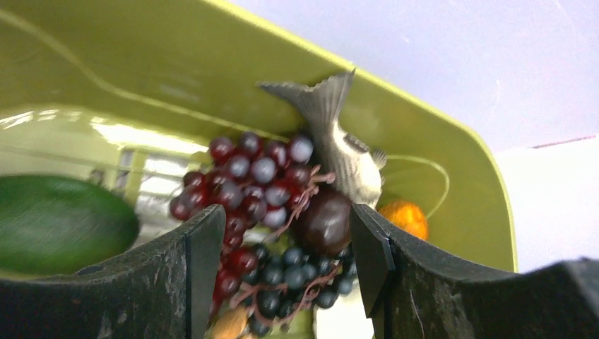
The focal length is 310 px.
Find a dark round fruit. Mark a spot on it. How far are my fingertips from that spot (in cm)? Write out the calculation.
Where the fingertips would meet: at (287, 209), depth ≈ 14.9 cm
Dark round fruit: at (327, 296), depth ≈ 26.0 cm
Forward = object depth - fingertip depth = 26.0 - 14.9 = 11.1 cm
Right of the fingertips ≈ 2.9 cm
Down from the fingertips ≈ 8.8 cm
Distance = √(forward² + right² + down²) = √(11.1² + 2.9² + 8.8²) = 14.5 cm
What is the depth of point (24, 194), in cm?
15.8
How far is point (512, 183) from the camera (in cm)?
35.6
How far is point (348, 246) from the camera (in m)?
0.29
